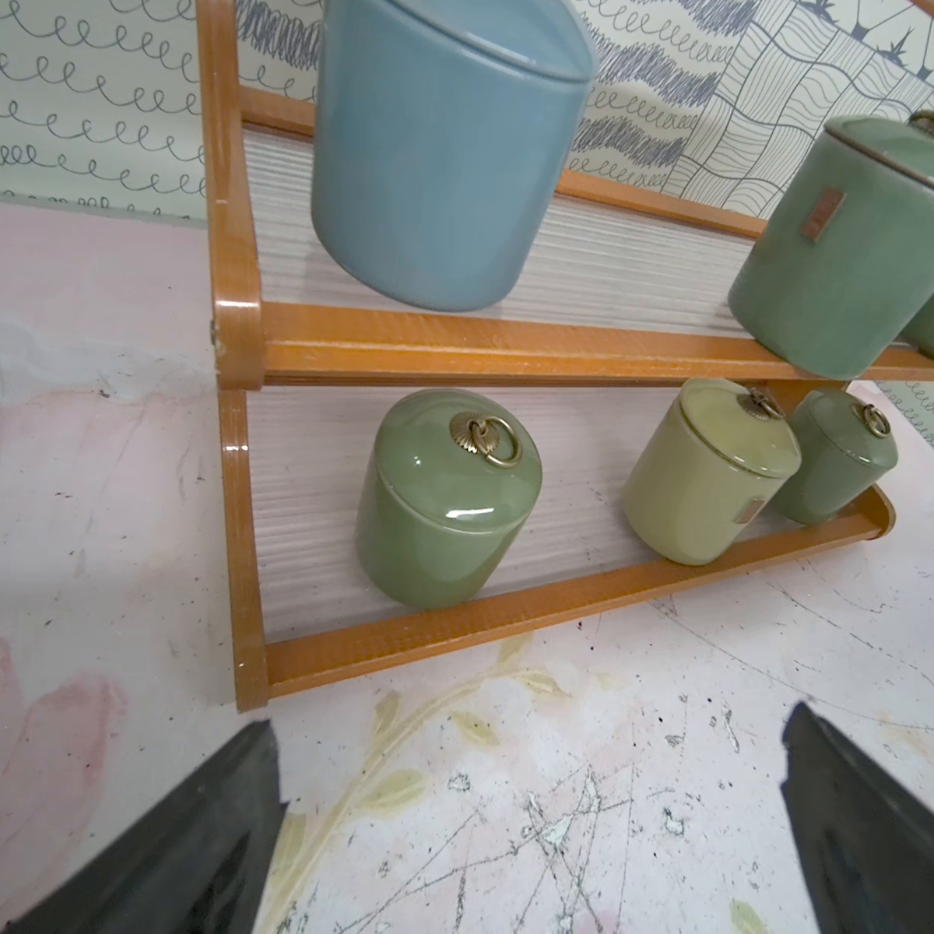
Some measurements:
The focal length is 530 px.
Side of the cream canister located at (x=707, y=473) with respect to the end effector: left or right? Answer in a sentence.

Horizontally, the cream canister located at (x=707, y=473) is offset from the gripper to the right.

How far is the bottom green canister located at (x=446, y=502) from the end effector fingertips? Answer in a sentence.

The distance from the fingertips to the bottom green canister located at (x=446, y=502) is 121 mm.

alignment move for the middle-tier blue canister located at (x=446, y=155)? Answer in a sentence.

For a straight-on approach to the middle-tier blue canister located at (x=446, y=155), shift the end effector 23 mm left and 91 mm up.

Along the gripper's forward direction, how far do the fingertips have left to the cream canister located at (x=707, y=473)? Answer in a sentence.

Only counting the approach direction, the cream canister located at (x=707, y=473) is forward of the fingertip plane by 195 mm.

